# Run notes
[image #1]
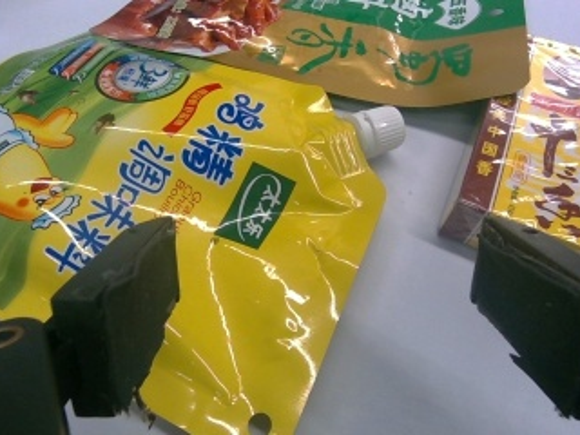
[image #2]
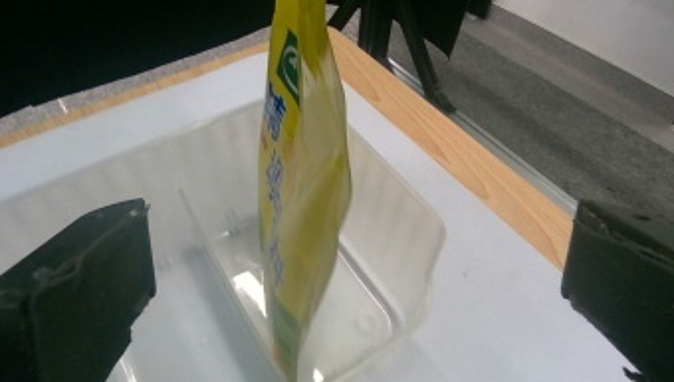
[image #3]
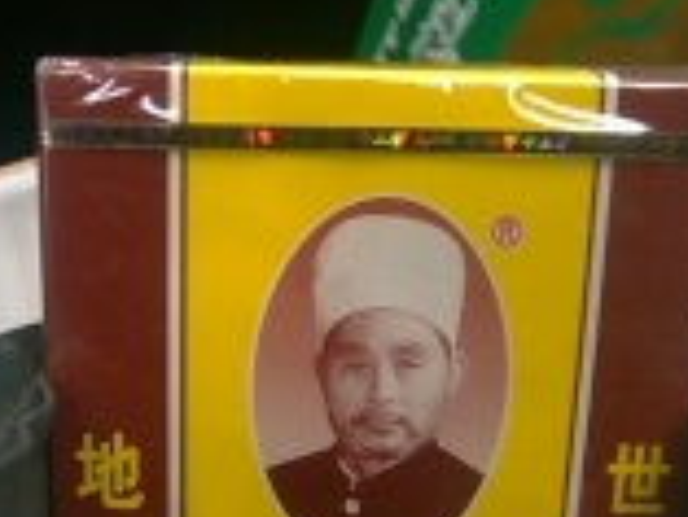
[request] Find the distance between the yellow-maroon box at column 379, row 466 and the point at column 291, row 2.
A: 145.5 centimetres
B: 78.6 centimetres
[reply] A
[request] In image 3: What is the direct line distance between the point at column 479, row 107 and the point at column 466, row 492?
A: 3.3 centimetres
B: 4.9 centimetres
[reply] A
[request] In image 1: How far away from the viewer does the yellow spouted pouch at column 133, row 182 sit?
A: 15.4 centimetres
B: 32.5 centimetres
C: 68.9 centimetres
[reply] A
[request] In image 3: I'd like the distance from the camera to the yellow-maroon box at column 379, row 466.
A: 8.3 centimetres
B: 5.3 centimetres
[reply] A
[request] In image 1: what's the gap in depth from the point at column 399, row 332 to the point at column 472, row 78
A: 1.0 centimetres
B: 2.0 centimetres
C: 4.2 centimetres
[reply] C
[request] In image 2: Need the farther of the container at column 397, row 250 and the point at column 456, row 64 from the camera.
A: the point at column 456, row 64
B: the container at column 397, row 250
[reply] A
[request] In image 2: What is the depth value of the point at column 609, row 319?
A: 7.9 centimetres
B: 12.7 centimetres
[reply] A
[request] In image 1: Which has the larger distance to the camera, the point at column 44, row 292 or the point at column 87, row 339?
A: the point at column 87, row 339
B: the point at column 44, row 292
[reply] B
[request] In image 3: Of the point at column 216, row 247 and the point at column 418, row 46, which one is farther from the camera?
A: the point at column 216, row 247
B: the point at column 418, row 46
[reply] B
